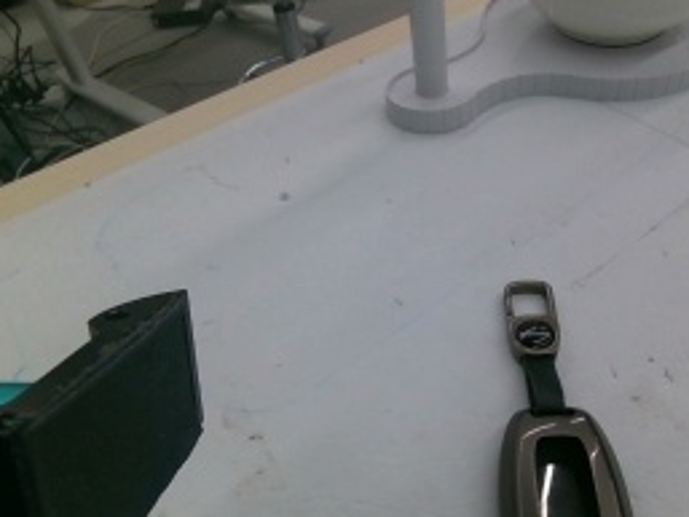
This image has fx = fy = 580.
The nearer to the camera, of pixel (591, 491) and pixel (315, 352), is pixel (591, 491).
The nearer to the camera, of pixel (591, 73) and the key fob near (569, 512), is the key fob near (569, 512).
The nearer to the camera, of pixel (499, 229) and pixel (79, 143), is pixel (499, 229).
